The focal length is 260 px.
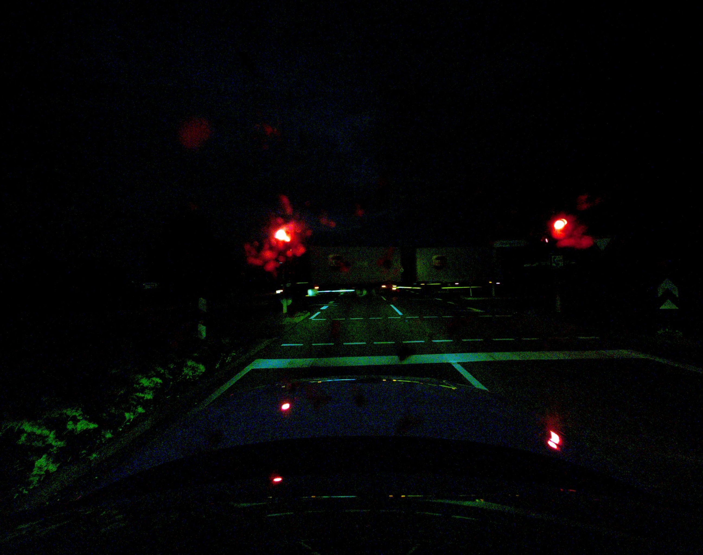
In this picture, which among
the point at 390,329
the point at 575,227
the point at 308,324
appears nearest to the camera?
the point at 390,329

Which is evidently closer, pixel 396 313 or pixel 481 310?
pixel 396 313

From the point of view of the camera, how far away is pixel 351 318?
9.77 meters

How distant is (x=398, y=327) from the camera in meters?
7.84

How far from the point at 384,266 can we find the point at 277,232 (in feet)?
39.2

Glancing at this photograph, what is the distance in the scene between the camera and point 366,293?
20.8 m

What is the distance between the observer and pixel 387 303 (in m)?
15.2

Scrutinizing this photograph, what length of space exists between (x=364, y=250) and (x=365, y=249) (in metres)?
0.15

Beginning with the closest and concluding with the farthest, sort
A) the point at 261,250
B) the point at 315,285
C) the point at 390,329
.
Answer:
the point at 390,329 < the point at 315,285 < the point at 261,250

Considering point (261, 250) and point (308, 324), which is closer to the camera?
point (308, 324)

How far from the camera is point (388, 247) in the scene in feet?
69.8

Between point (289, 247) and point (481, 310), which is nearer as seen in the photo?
point (289, 247)

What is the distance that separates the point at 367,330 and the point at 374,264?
1353 centimetres

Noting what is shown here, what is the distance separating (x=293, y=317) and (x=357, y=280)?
36.3 feet

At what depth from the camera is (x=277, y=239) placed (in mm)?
10548

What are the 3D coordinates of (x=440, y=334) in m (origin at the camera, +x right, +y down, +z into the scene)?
(2.22, 1.51, 6.93)

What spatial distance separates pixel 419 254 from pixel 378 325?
1457 cm

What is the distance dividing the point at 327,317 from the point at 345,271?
999 cm

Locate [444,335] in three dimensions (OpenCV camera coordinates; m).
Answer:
(2.25, 1.49, 6.70)

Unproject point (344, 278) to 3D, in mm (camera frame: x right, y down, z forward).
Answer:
(-918, 222, 20128)

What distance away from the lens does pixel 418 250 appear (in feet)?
71.9

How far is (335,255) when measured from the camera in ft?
65.6

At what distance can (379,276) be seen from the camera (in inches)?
826
